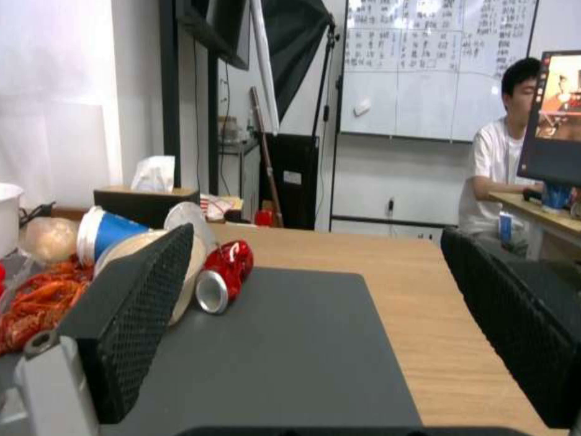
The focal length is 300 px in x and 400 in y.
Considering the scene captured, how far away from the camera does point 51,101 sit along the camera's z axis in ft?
2.616

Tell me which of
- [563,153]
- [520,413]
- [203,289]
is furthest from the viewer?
[563,153]

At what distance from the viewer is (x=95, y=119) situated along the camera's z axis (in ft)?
2.498

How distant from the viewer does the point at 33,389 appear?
0.055 metres

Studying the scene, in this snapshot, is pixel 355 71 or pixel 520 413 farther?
pixel 355 71

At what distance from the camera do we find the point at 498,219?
171.4 centimetres

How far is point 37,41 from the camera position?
0.779 metres

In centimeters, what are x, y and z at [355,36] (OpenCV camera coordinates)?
(51.7, -107.8, 240.2)

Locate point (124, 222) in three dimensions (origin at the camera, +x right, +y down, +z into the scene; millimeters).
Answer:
(-314, 6, 571)

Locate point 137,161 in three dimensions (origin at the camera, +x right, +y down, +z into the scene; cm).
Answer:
(-45.7, -12.7, 90.3)

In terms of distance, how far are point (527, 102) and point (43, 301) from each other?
1978mm

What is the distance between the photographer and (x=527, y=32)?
2358 millimetres

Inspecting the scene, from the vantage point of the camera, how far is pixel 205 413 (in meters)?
0.310

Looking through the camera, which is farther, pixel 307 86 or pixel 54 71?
pixel 307 86

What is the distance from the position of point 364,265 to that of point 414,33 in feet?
7.324

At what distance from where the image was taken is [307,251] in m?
0.716

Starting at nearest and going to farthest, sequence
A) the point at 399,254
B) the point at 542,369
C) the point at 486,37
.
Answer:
1. the point at 542,369
2. the point at 399,254
3. the point at 486,37

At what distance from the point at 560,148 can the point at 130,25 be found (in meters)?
1.458

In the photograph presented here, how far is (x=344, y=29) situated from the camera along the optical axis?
94.98 inches

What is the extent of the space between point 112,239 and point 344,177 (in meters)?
2.597

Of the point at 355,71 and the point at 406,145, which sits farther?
the point at 406,145

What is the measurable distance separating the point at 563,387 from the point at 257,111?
9.202 feet

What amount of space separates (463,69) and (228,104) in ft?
6.439
